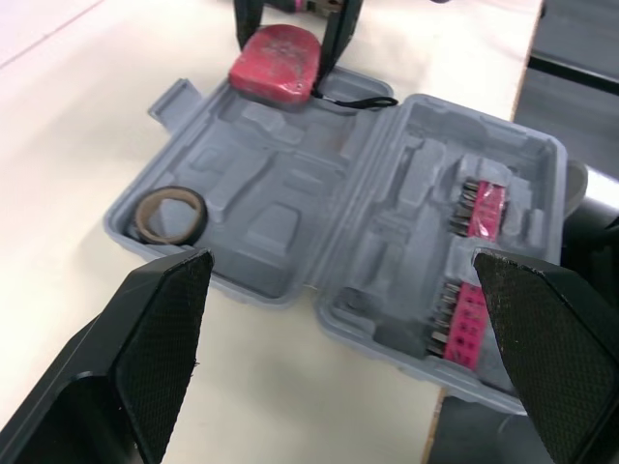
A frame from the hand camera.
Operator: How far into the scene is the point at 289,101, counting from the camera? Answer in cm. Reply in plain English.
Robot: 27.4 centimetres or so.
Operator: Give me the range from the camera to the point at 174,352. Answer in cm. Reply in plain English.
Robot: Roughly 7.4 centimetres.
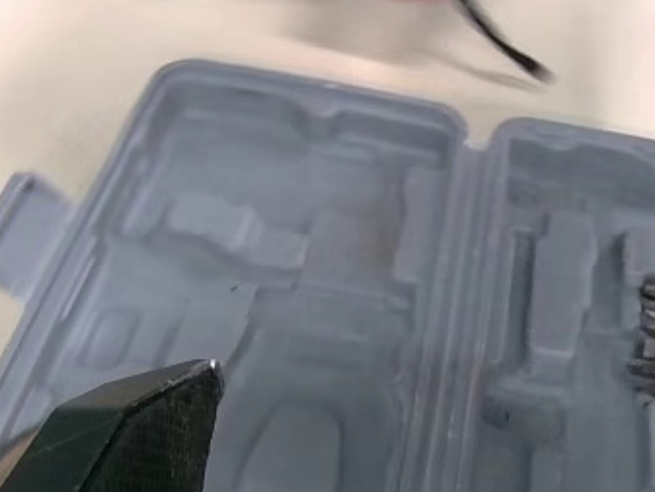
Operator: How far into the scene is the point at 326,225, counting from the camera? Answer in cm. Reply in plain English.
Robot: 27.4 centimetres or so.
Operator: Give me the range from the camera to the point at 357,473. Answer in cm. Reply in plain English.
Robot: Roughly 21.5 centimetres.
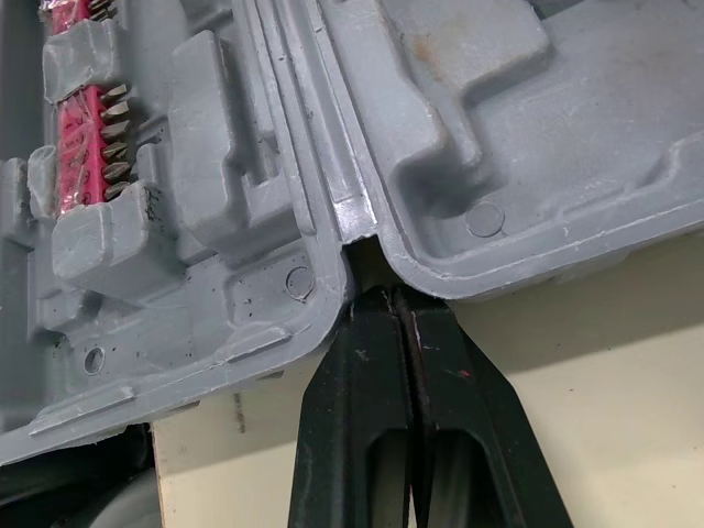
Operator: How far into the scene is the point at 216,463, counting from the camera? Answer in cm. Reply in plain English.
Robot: 11.2 centimetres or so.
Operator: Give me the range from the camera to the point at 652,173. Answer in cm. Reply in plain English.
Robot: Roughly 8.0 centimetres.
